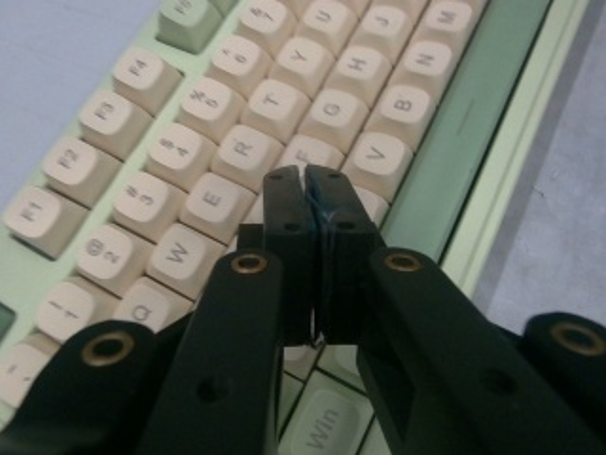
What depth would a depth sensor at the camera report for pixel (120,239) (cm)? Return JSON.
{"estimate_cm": 11.5}
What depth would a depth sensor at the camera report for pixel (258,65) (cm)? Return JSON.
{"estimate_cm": 13.6}
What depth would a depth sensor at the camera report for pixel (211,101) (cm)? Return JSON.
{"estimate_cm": 13.0}
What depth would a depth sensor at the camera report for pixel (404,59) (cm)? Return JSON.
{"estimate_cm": 13.4}
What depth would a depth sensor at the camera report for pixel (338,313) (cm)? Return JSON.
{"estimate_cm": 8.6}
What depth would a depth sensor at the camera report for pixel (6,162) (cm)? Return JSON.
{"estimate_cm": 17.5}
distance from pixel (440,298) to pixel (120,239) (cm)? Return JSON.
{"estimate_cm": 8.8}
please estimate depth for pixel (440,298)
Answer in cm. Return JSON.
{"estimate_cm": 6.9}
